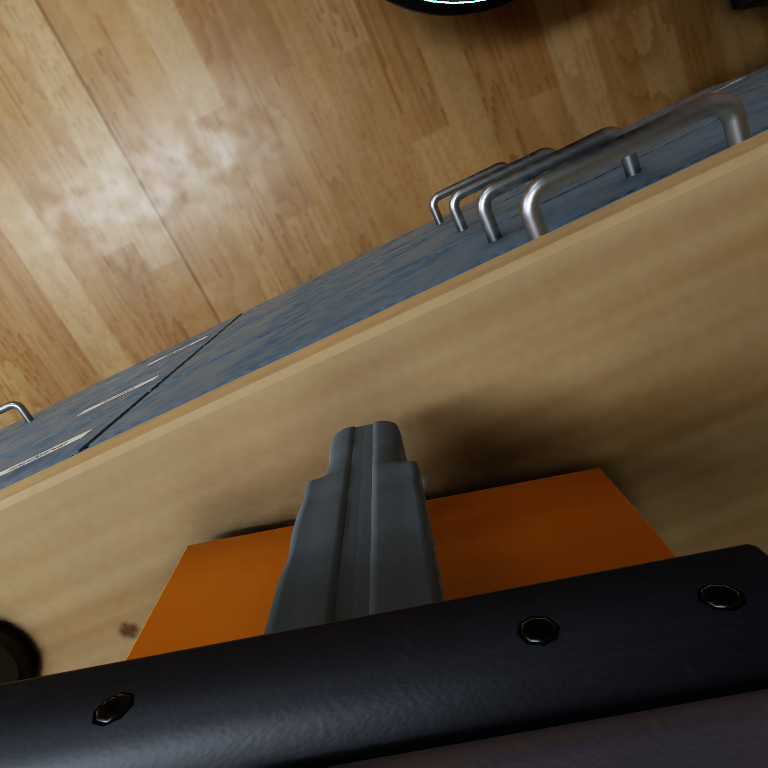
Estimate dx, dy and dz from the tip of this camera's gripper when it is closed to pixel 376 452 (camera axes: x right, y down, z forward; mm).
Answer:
(2, -5, -30)

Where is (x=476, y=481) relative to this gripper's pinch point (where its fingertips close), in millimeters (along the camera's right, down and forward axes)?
(42, 16, 45)

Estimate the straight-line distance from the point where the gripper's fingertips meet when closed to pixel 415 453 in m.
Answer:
0.044

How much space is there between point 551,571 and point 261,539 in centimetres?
10.9

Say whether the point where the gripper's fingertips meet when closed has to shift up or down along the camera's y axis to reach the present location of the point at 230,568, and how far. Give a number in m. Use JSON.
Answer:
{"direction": "down", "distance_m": 0.042}

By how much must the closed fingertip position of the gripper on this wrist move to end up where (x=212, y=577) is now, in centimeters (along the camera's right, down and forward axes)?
(-5.7, 4.4, 1.3)

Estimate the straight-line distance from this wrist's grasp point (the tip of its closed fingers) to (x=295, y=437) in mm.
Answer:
49

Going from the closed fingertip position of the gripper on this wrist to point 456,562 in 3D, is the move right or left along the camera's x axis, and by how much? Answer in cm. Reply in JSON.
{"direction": "right", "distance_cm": 2.7}

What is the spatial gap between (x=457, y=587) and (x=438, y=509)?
45 millimetres

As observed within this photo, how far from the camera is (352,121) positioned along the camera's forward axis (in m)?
0.935

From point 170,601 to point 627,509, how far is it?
0.157 meters

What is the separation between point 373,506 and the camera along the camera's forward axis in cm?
12.3

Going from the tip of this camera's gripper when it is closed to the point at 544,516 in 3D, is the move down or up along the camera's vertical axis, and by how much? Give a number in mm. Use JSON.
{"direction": "down", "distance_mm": 21}

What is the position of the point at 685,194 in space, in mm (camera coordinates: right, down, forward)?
(106, -67, 196)

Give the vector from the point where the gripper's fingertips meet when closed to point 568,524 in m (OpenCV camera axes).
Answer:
(0.065, 0.022, 0.001)

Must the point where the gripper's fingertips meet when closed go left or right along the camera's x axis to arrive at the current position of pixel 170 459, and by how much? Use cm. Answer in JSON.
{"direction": "left", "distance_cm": 8.2}

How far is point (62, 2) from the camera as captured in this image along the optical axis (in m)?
0.874

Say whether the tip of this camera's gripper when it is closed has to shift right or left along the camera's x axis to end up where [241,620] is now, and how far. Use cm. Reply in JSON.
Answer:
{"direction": "left", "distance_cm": 4.0}

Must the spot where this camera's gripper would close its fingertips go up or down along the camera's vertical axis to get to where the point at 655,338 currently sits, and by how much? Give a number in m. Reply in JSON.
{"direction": "up", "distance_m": 0.042}

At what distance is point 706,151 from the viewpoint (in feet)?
1.194
